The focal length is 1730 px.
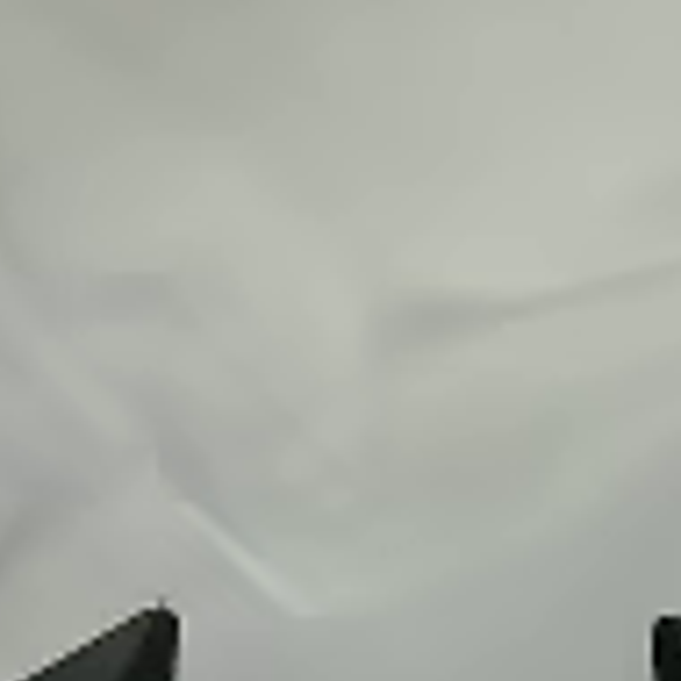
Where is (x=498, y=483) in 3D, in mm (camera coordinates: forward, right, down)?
(250, 23, 21)

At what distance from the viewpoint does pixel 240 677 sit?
24.8cm

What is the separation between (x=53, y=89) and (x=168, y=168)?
1.7 centimetres

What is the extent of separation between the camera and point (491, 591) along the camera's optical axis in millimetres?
262

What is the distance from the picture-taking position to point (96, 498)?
0.219 metres

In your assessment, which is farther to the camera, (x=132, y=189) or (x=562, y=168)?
(x=562, y=168)

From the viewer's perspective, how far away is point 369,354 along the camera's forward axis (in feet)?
0.742

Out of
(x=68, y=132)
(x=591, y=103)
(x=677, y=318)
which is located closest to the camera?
(x=68, y=132)

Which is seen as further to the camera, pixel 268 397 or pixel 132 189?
pixel 268 397

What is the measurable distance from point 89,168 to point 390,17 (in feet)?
0.126

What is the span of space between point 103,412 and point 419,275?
0.044m

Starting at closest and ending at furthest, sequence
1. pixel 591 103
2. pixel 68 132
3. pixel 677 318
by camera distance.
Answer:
pixel 68 132 → pixel 591 103 → pixel 677 318

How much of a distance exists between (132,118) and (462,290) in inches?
2.16

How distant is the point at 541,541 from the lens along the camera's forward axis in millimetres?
261

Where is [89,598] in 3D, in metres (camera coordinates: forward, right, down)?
(0.228, -0.033, 0.034)

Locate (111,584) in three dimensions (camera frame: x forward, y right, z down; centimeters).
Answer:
(22.8, -3.0, 3.2)

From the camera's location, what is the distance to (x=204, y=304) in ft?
0.690

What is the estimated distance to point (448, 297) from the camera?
0.744ft

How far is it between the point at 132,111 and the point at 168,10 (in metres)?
0.012

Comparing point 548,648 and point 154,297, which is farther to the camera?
point 548,648

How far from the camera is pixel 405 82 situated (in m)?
0.205

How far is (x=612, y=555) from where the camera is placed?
0.888 ft

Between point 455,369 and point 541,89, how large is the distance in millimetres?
41
